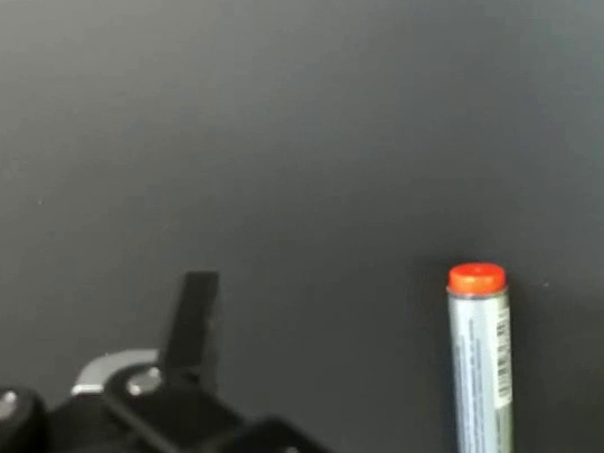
[request] How far is the marker near (483, 378) from where the picture was taken?
[reply] The camera is 26.7 cm from the marker near (483, 378).
[request] What's the camera depth reading for the spot at (247, 379)?
[reply] 29.2 cm from the camera.
[request] So is the spot at (87, 112) further from the camera than 20 cm, would you say?
[reply] yes
